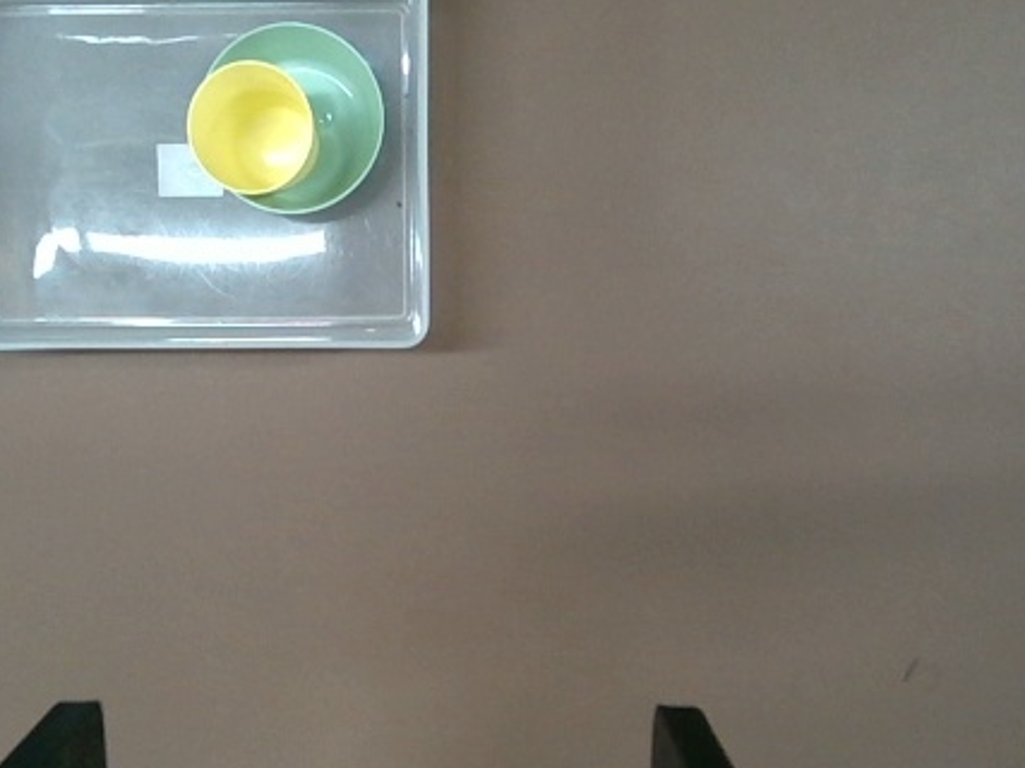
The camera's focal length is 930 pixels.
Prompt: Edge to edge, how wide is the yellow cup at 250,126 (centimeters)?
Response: Just about 7.4 centimeters.

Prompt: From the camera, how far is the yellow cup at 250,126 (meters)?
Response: It's about 0.546 meters away.

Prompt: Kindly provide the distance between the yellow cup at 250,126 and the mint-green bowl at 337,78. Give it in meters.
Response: Approximately 0.098 meters.

